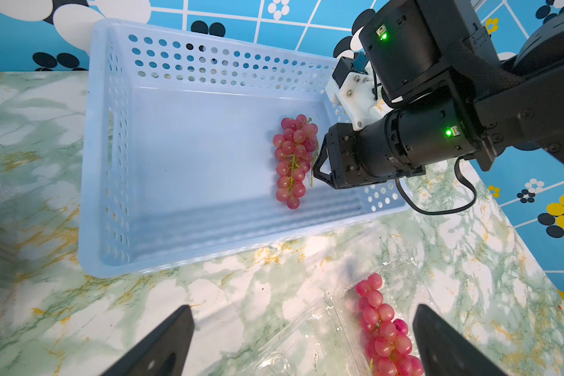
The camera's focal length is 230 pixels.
Q: To get my fingers lined up with the blue basket seen at (191, 98), which way and how far do I move sideways? A rough figure will do.
A: Left by 16 centimeters.
Q: Before grasping the container seen at (312, 365), does the gripper need to go left? (yes/no)
A: No.
Q: Estimate how much forward motion is left before the fingertips come level with the blue basket seen at (191, 98). A rough figure will do.
A: Around 29 centimeters.
